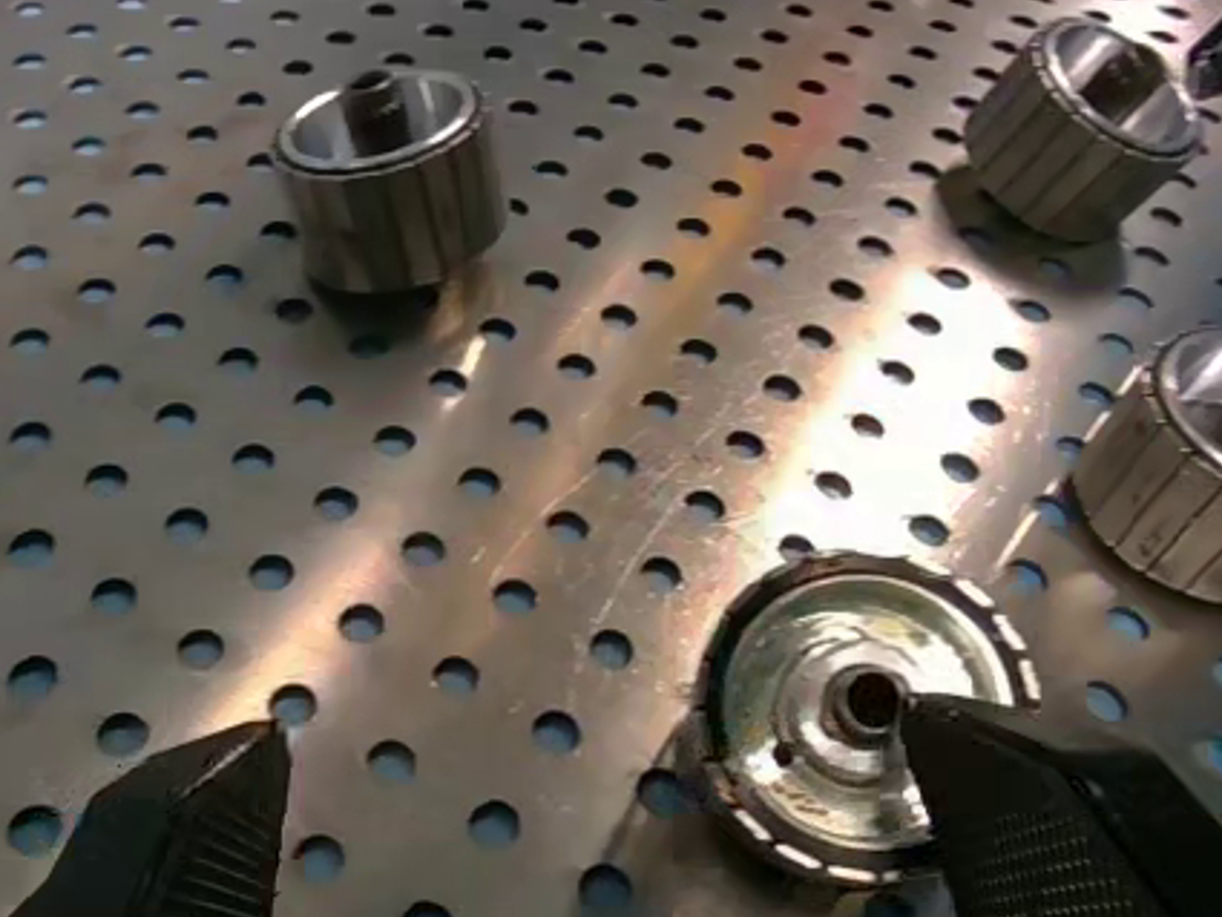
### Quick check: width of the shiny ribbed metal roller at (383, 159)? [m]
0.033 meters.

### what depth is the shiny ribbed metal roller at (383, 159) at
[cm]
17.1 centimeters.

